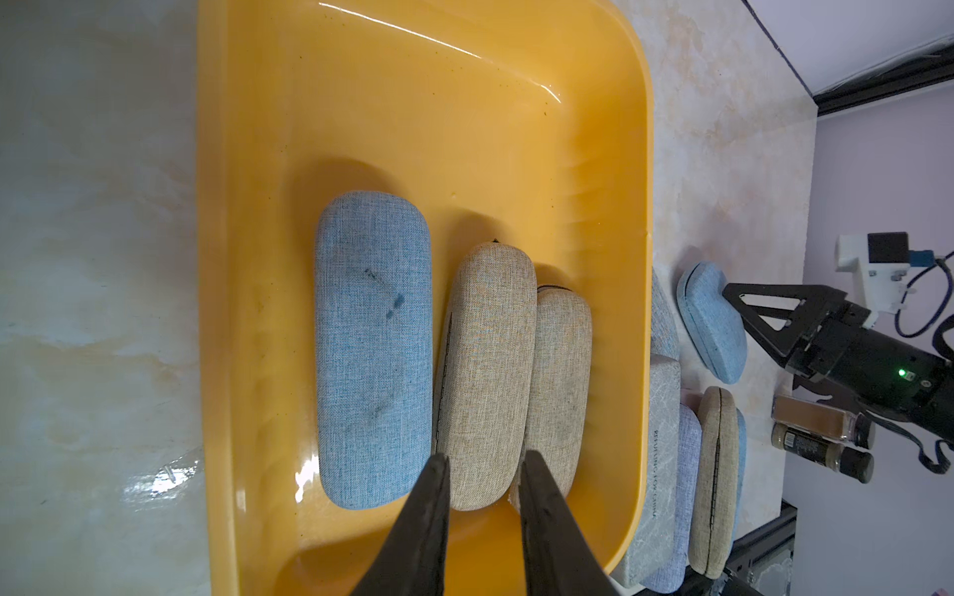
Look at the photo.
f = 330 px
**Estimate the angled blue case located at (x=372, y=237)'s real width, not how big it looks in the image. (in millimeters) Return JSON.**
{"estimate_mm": 56}

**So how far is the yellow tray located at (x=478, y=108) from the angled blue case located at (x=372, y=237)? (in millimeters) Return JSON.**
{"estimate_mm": 128}

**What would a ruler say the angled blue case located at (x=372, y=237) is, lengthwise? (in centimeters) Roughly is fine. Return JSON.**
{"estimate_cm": 15}

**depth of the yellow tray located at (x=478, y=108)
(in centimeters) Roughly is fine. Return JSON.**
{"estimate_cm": 23}

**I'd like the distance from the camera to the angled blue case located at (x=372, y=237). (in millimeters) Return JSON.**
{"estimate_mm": 165}

